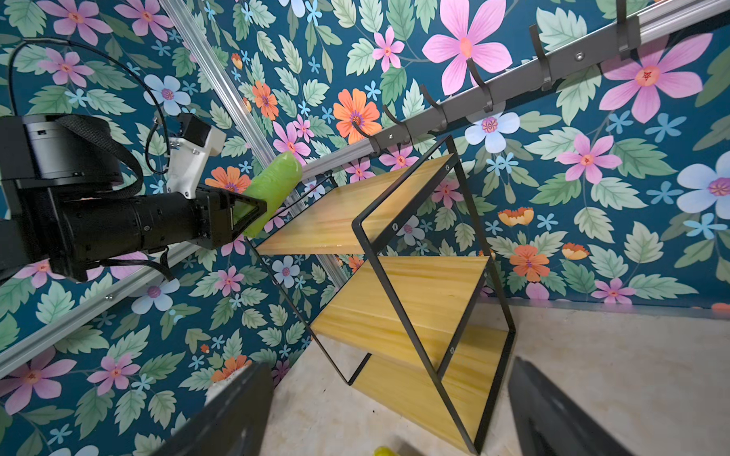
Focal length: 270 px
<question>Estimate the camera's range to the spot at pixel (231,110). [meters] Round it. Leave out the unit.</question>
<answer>0.75</answer>
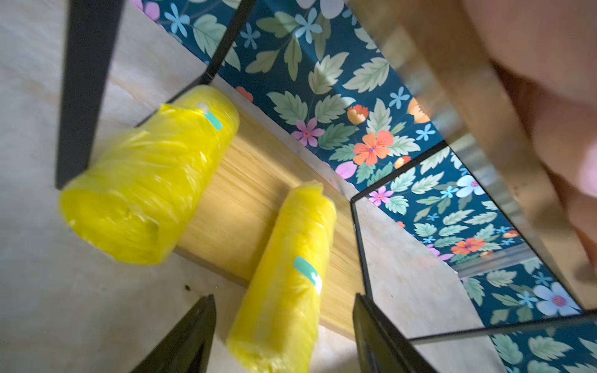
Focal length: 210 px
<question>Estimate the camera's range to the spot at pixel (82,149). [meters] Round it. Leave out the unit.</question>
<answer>0.09</answer>
